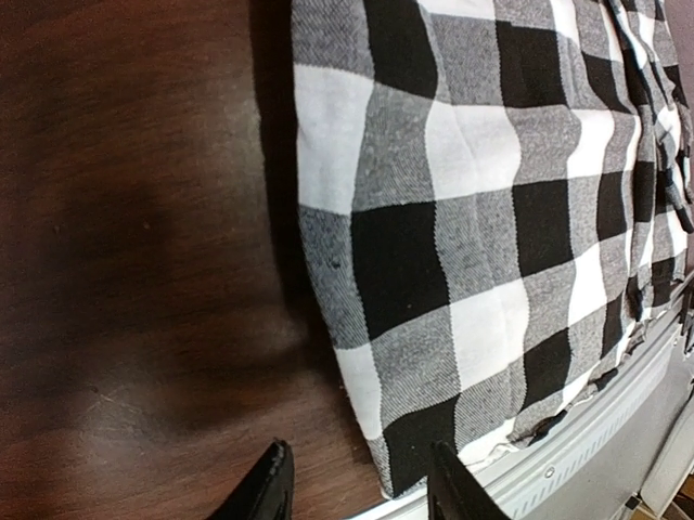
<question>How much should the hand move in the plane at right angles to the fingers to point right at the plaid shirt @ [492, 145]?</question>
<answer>Move the gripper 0.05 m right and 0.08 m up.</answer>
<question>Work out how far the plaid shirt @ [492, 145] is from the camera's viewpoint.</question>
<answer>Looks like 0.13 m.</answer>
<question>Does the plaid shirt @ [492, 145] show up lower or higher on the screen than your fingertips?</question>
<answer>The plaid shirt @ [492, 145] is higher in the image.</answer>
